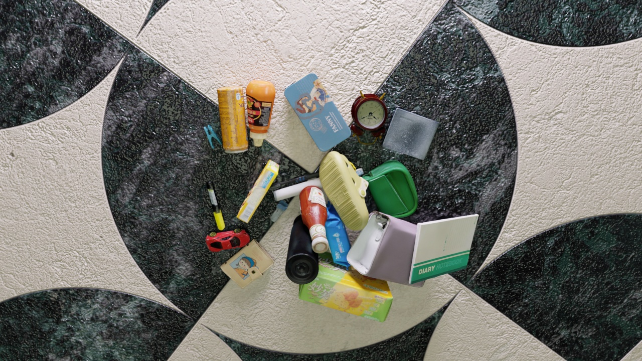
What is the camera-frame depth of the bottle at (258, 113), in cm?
104.5
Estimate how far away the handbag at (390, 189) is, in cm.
109.8
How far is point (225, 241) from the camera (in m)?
1.11
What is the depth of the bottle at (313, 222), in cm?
101.3
